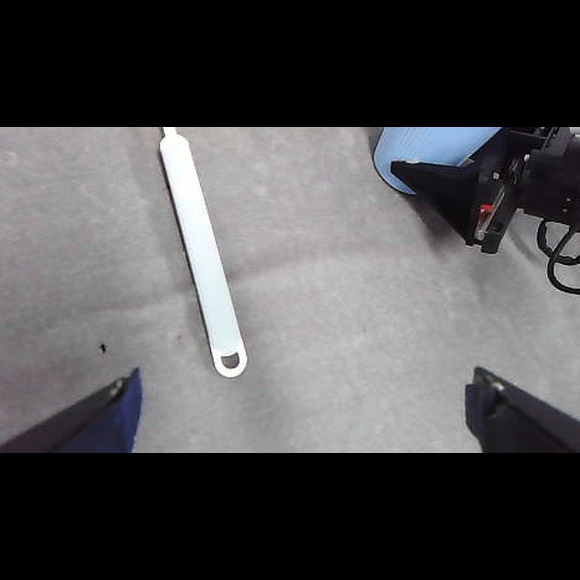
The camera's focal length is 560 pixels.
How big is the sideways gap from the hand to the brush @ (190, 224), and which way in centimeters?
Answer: left 7.3 centimeters
